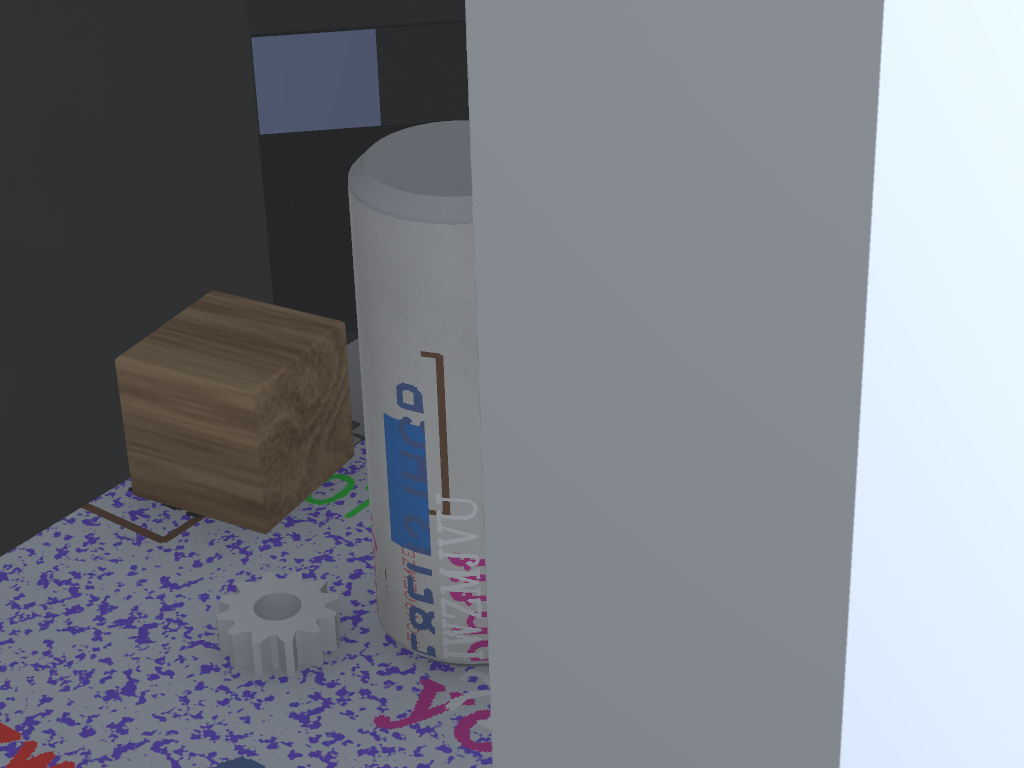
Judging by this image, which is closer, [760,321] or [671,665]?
[760,321]

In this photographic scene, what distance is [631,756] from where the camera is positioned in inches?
15.26

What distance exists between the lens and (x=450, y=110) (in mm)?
3209

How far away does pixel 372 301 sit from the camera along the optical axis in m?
0.495

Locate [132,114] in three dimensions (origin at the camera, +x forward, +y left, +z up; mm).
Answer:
(1086, 198, 141)

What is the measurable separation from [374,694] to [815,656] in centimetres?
19.8

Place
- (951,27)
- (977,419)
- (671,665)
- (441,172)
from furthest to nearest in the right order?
(441,172)
(671,665)
(977,419)
(951,27)

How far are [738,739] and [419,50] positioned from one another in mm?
3131

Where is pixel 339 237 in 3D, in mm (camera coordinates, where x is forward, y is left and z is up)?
(1767, 147, 124)

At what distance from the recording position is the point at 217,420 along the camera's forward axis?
0.584 metres

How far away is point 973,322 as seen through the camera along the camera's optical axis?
0.313 meters

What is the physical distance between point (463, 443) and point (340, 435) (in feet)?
0.410

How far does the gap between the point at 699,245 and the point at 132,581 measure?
293 mm

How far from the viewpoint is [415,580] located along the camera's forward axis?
0.527 meters

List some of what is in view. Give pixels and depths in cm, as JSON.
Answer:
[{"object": "block", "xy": [236, 409], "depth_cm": 57.8}]

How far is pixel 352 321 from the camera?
1.635 meters

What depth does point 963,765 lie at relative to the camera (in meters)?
0.353

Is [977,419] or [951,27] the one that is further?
[977,419]
